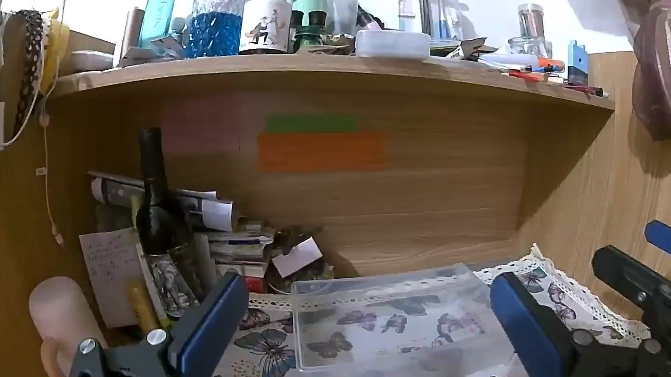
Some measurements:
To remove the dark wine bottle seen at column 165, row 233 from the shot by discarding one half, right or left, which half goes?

Left.

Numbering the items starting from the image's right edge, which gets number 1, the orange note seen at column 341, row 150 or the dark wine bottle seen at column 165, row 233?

The orange note.

